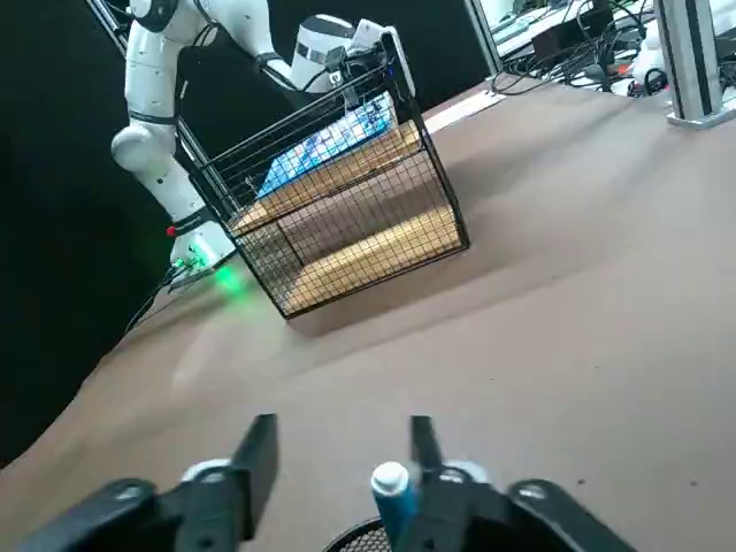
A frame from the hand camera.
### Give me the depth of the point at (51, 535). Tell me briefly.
8.7 centimetres from the camera.

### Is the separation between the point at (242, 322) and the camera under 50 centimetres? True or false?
false

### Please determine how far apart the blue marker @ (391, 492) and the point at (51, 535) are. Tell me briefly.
Looks like 10.8 centimetres.

